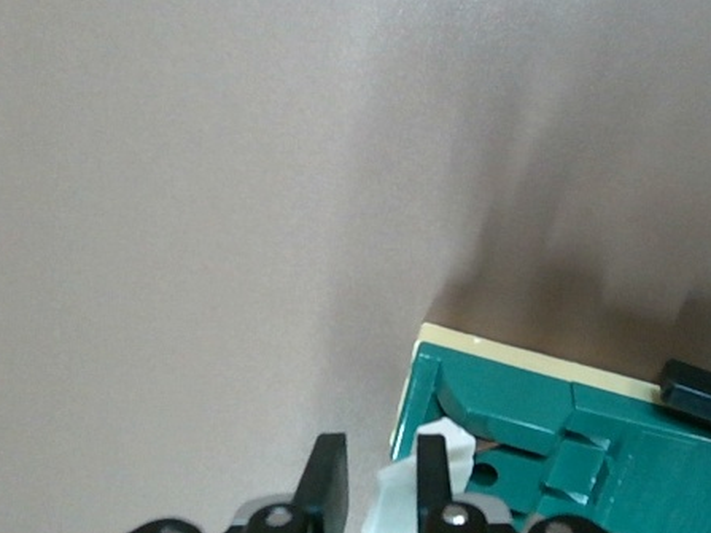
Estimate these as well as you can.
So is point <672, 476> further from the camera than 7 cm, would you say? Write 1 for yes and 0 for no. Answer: 1
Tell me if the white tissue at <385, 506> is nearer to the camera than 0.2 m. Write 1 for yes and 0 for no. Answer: 1
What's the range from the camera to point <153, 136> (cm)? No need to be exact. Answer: Close to 22 cm.
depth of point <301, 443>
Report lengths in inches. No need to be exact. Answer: Its depth is about 10 in.
